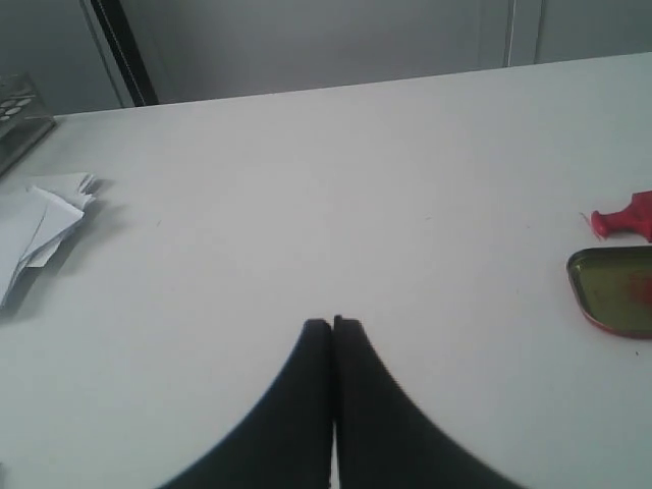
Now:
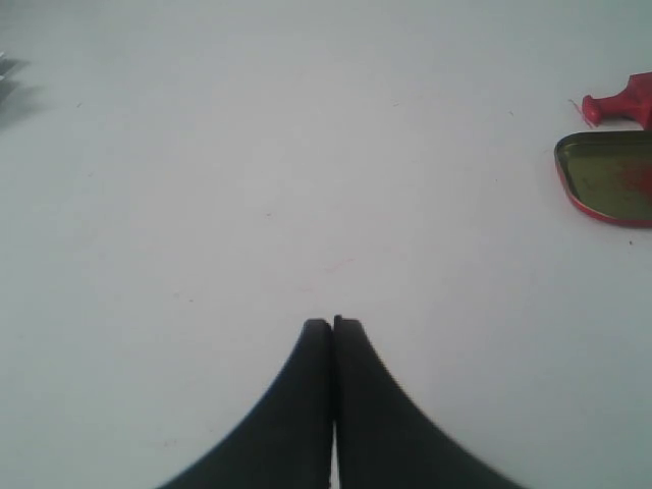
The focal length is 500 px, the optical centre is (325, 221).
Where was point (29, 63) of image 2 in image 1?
[115, 183]
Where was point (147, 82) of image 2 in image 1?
[213, 198]
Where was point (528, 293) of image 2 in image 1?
[547, 403]
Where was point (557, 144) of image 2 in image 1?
[569, 259]
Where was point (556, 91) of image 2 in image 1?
[569, 203]
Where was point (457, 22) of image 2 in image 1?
[478, 135]
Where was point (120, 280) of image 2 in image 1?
[202, 387]
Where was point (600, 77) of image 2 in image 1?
[608, 190]
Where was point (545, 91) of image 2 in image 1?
[558, 204]
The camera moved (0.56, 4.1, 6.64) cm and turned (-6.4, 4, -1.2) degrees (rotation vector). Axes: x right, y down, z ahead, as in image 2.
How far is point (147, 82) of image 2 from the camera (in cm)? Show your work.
Same point in image 1: (213, 198)
Lens distortion: small
Corrected for the turn = (213, 198) rotated by (6.4, -4, 1.2) degrees = (175, 138)
Shift in y = 138 − 82 = 56 px
Pixels from centre = 138 − 221 = -83 px
Depth = (focal length × move down − pixels from centre × move ahead) / shift = (500 × 4.1 − (-83) × 6.64) / 56 = (2050 − (-551.12)) / 56 = 2601.12 / 56 = 46.4 cm
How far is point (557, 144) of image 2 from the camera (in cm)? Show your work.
Same point in image 1: (569, 259)
Lens distortion: small
Corrected for the turn = (569, 259) rotated by (6.4, -4, 1.2) degrees = (526, 207)
Shift in y = 207 − 144 = 63 px
Pixels from centre = 207 − 221 = -14 px
Depth = (focal length × move down − pixels from centre × move ahead) / shift = (500 × 4.1 − (-14) × 6.64) / 63 = (2050 − (-92.96)) / 63 = 2142.96 / 63 = 34.0 cm
